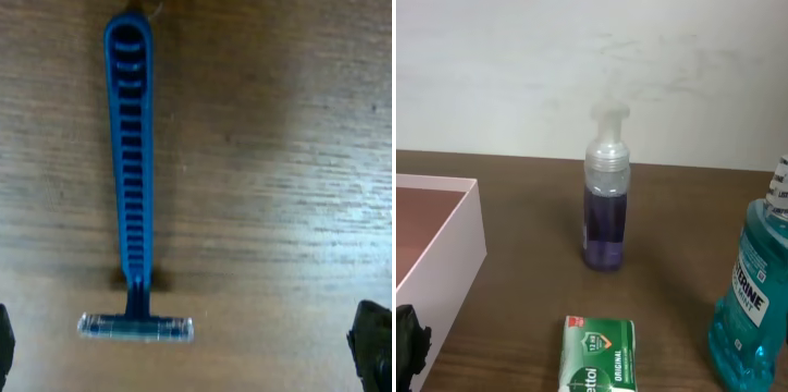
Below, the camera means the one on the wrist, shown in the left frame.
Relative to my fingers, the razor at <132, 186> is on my left.
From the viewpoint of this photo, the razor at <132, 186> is 10 centimetres away.
